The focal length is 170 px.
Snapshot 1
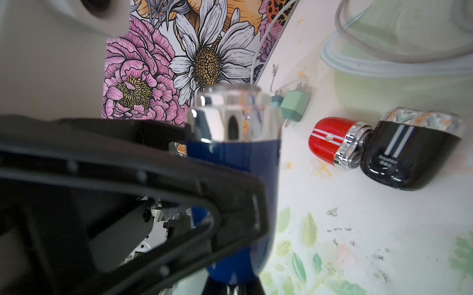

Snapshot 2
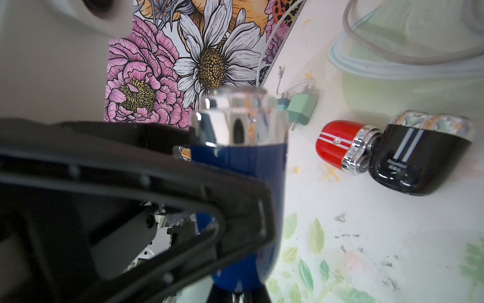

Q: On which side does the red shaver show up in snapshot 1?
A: right
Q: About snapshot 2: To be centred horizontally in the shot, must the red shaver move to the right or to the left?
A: left
